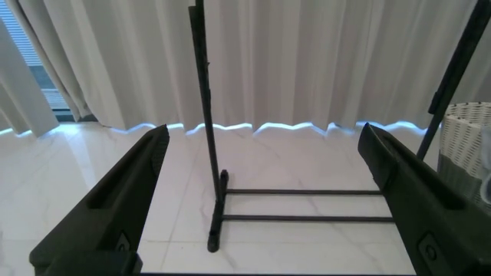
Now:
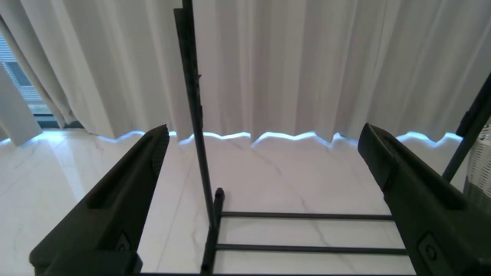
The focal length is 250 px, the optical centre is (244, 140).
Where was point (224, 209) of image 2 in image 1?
[228, 187]
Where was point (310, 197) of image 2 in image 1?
[306, 177]
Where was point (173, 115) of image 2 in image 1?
[180, 108]
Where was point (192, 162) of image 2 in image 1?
[199, 150]
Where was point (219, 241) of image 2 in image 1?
[225, 213]
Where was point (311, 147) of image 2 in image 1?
[307, 136]
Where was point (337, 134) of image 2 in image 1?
[332, 124]
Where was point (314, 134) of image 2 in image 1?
[310, 124]
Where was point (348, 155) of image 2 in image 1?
[342, 142]
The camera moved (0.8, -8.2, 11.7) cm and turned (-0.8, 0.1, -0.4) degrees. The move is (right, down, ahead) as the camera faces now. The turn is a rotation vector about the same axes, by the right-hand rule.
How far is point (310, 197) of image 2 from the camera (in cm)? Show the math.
Match in image 1: (306, 177)
Lens distortion: small
Corrected for the turn = (306, 177) rotated by (0.8, -0.1, 0.4) degrees = (305, 174)
Parallax in y = 174 - 197 = -23 px
Pixels from centre = 174 - 140 = 34 px
Depth = (focal length * move down - pixels from centre * move ahead) / parallax = (250 * (-8.2) - 34 * 11.7) / (-23) = (-2050 - 397.8) / (-23) = -2447.8 / (-23) = 106.4 cm
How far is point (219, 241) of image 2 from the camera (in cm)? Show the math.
Match in image 1: (225, 213)
Lens distortion: small
Corrected for the turn = (225, 213) rotated by (0.8, -0.1, 0.4) degrees = (224, 209)
Parallax in y = 209 - 241 = -32 px
Pixels from centre = 209 - 140 = 69 px
Depth = (focal length * move down - pixels from centre * move ahead) / parallax = (250 * (-8.2) - 69 * 11.7) / (-32) = (-2050 - 807.3) / (-32) = -2857.3 / (-32) = 89.3 cm
